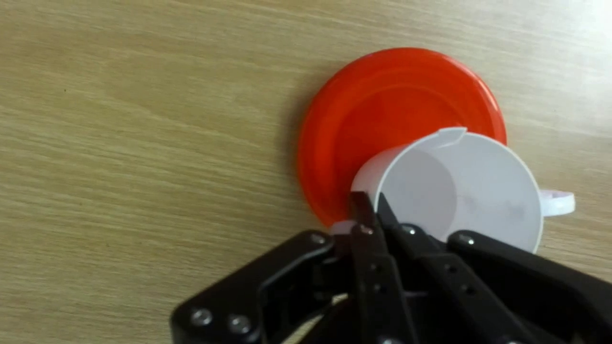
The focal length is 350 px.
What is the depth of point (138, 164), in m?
0.218
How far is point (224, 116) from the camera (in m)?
0.225
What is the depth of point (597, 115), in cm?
26.2
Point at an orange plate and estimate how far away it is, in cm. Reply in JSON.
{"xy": [404, 92], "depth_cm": 22.7}
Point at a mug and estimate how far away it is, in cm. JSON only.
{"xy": [455, 182], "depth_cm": 20.7}
